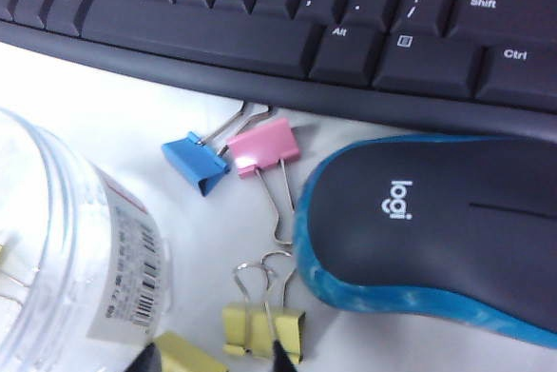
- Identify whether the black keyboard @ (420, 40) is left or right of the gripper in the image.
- Right, that's it.
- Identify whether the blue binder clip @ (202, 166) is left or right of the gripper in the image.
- Left, that's it.
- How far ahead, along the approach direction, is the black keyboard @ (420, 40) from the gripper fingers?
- Approximately 94 millimeters.
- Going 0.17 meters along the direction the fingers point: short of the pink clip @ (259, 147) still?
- No
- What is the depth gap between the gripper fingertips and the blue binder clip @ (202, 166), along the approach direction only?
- 86 millimeters along the approach axis.
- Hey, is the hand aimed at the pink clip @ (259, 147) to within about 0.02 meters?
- Yes
